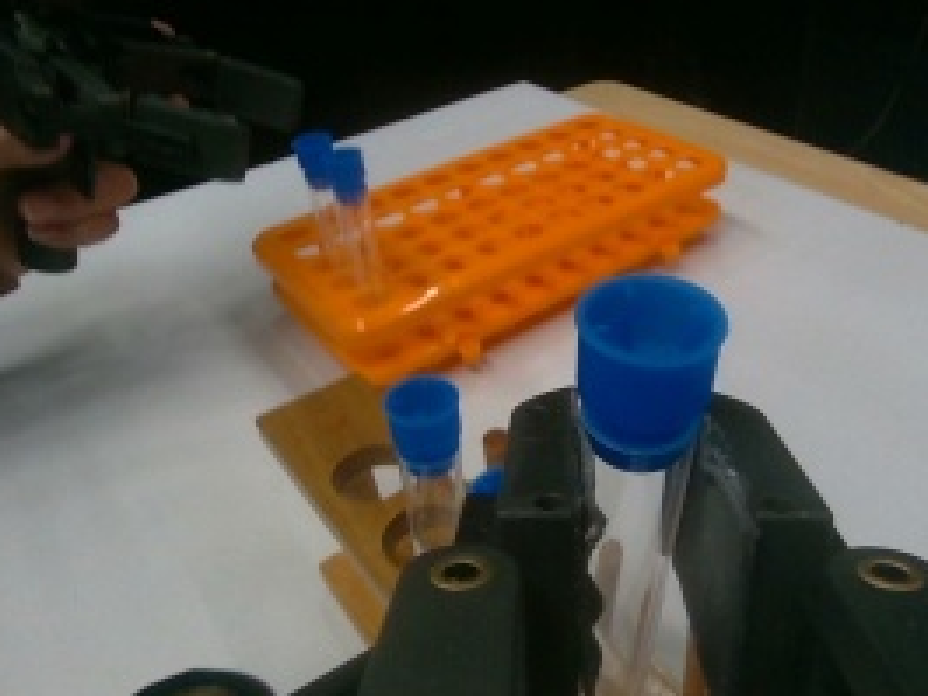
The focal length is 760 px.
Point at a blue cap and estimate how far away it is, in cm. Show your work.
Position in the image: (653, 320)
Endpoints: (651, 274), (651, 470)
Span in the image = 470 - 274 = 196 px
Actual span ≈ 2.0 cm
Depth = focal length × actual span / span in the image = 760 × 2.0 / 196 = 7.8 cm
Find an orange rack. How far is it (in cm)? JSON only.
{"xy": [576, 204], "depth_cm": 40.3}
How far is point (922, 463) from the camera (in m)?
0.307
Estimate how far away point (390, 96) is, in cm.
118.4
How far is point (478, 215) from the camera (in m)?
0.403
